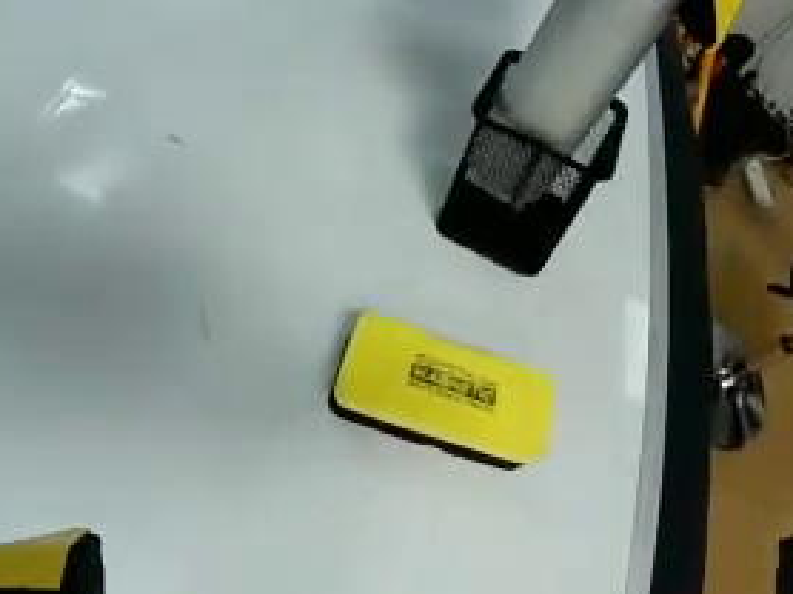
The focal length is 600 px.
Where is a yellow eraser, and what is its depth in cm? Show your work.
Position in the image: (409, 384)
Endpoints: (342, 359), (550, 428)
Span in pixels = √((550 − 342)² + (428 − 359)²) = 219 px
Real span ≈ 11.1 cm
Distance = focal length × real span / span in pixels = 600 × 11.1 / 219 = 30.4 cm
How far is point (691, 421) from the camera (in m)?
0.369
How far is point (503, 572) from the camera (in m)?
0.278
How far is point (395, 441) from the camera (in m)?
0.295
